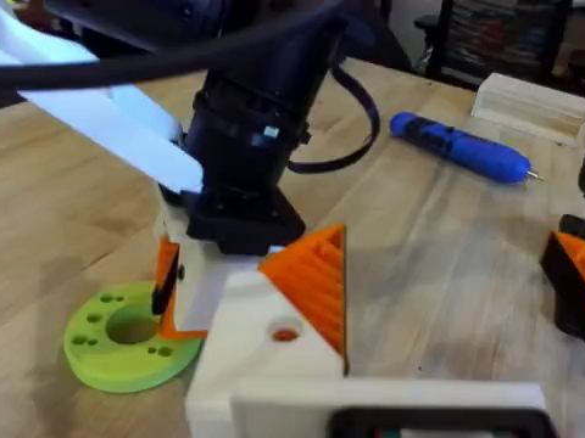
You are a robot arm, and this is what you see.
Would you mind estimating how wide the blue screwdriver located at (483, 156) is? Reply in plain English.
About 1.6 inches across.
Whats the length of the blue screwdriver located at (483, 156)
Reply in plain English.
8.9 inches or so.
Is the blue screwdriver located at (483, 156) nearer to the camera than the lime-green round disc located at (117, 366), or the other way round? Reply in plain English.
The nearer one is the lime-green round disc.
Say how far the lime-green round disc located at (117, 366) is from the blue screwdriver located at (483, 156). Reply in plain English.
Best guess: 18.8 inches.
